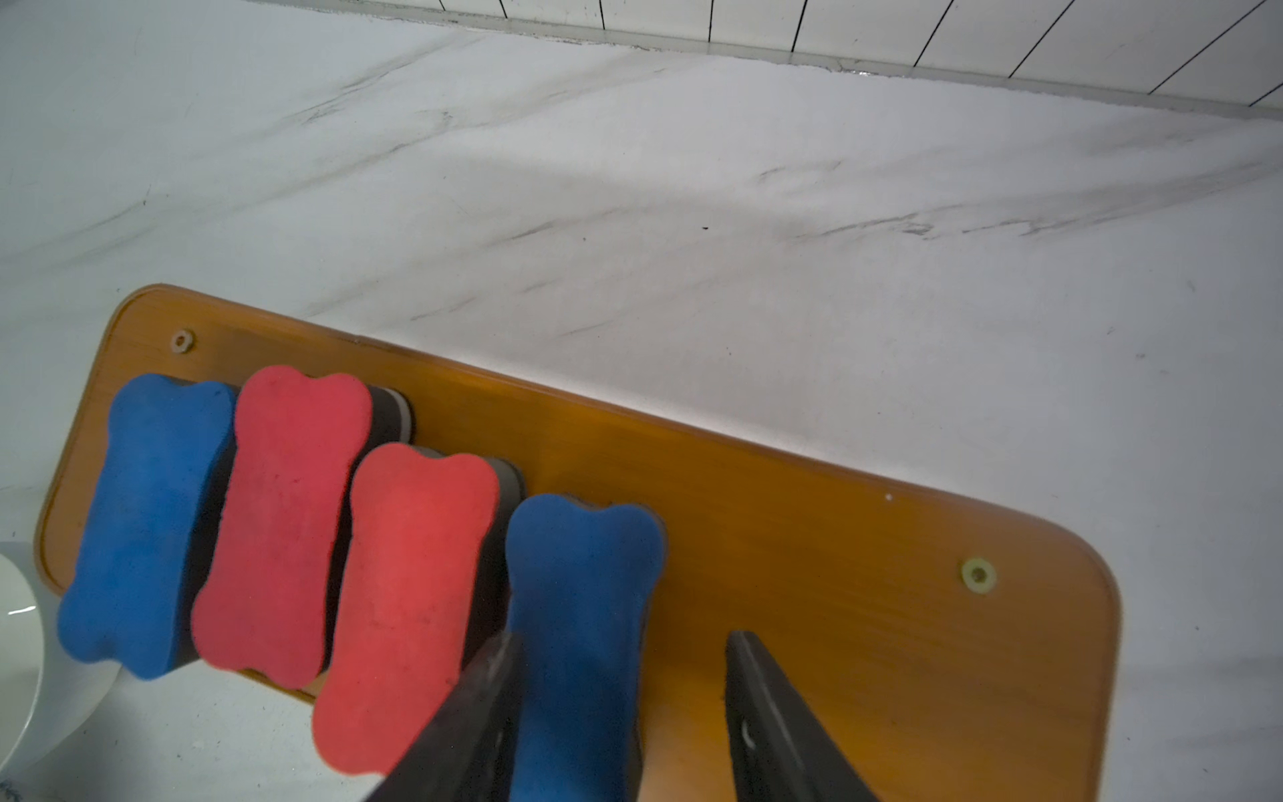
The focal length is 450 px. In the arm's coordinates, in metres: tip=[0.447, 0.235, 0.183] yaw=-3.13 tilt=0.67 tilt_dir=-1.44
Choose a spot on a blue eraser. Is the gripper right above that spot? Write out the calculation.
Blue eraser: at (582, 576)
Where the gripper would land: (627, 657)
Error right in the image ~ -0.011 m
Error up in the image ~ 0.015 m
Image right, in the arm's axes = (cos(yaw), sin(yaw)) = (cos(-3.13), sin(-3.13)) = (-1.000, -0.012)
Image up, in the arm's axes = (-sin(yaw), cos(yaw)) = (0.012, -1.000)
Move = error right * image right + error up * image up = -0.011 * (-1.000, -0.012) + 0.015 * (0.012, -1.000) = (0.011, -0.015) m
New position = tip + move = (0.447, 0.235) + (0.011, -0.015) = (0.458, 0.220) m
Length of the move = sqrt(0.011**2 + (-0.015)**2) = 0.019 m
Lined up (within 0.02 m)? 0.019 < 0.02, so yes
